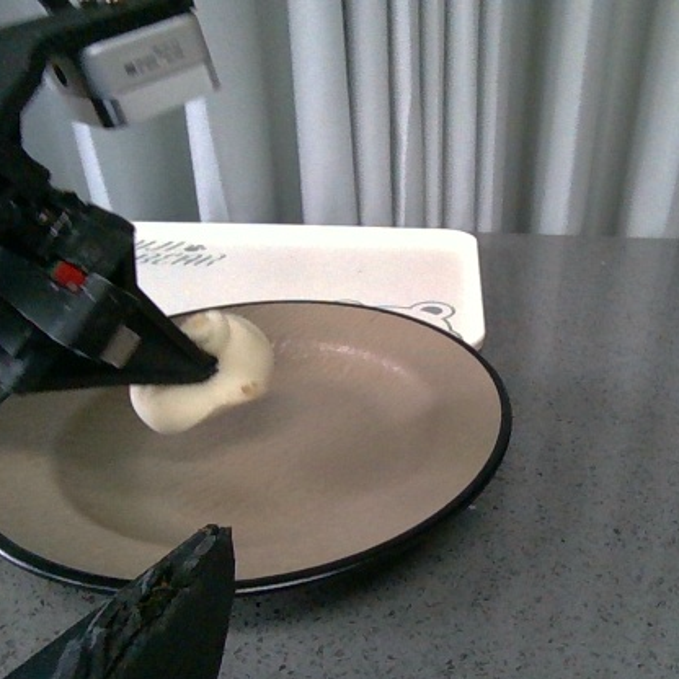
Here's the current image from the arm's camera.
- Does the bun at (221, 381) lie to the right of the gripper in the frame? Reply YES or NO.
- NO
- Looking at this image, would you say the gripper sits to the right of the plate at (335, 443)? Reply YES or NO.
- YES
